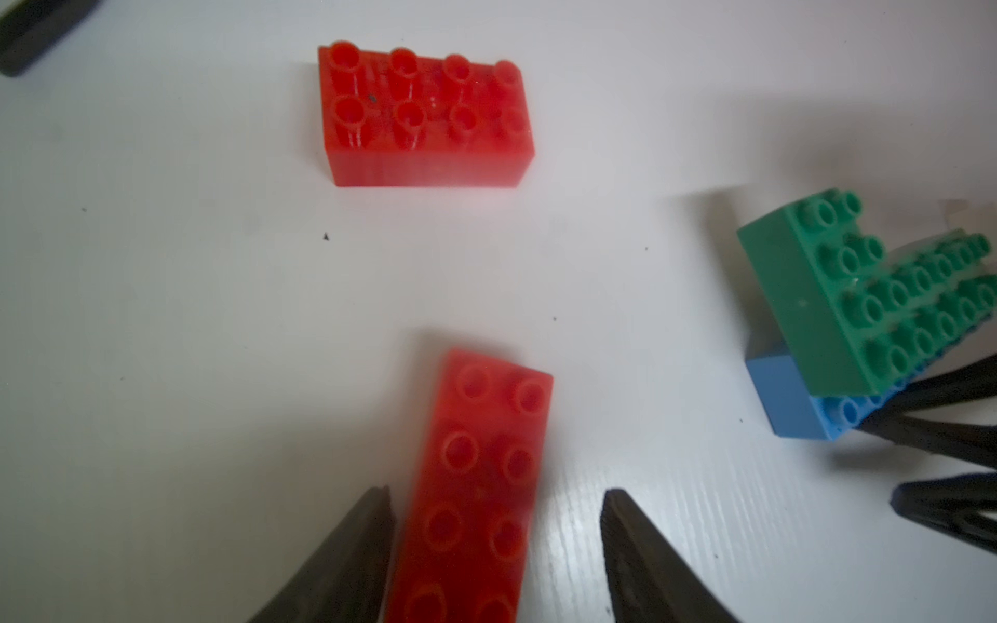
Find a red studded plastic brick and give the pixel. It may not be in the frame, in which case answer "null".
=> 485,459
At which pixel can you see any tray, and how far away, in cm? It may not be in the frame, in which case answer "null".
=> null
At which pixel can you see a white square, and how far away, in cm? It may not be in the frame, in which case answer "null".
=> null
